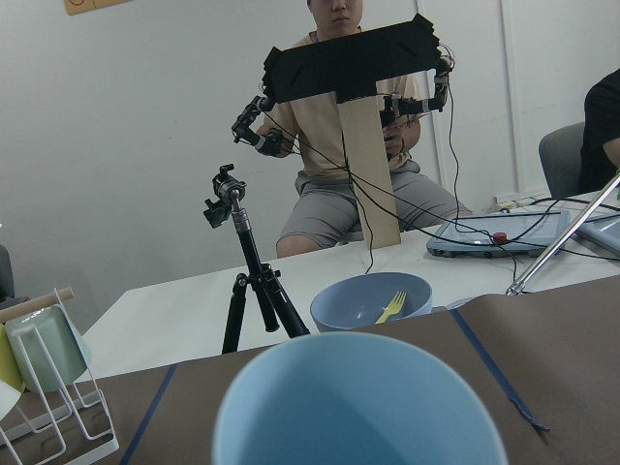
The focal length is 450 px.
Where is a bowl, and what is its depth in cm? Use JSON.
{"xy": [352, 304], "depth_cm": 79.2}
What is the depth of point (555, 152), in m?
1.580
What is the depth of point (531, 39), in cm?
234.3
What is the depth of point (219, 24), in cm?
223.9
